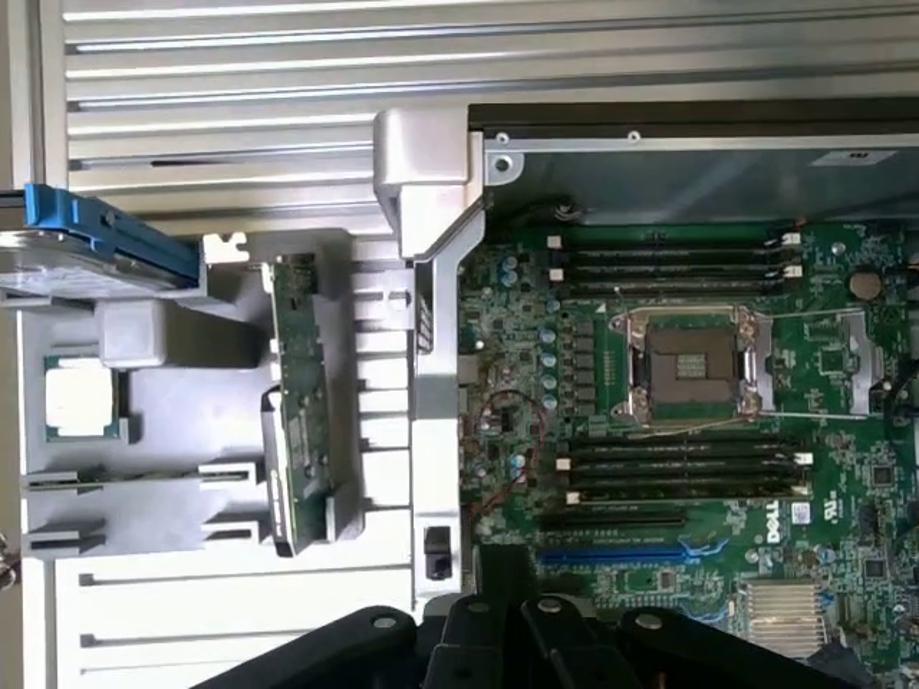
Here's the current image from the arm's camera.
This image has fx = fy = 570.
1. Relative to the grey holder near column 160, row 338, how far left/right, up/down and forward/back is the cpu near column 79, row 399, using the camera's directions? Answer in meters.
left by 0.115, then down by 0.036, then forward by 0.119
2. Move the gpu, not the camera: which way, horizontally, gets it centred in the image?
right
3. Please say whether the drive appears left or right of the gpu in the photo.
left
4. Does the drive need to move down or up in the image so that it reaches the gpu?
down
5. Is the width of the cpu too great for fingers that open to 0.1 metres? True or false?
False
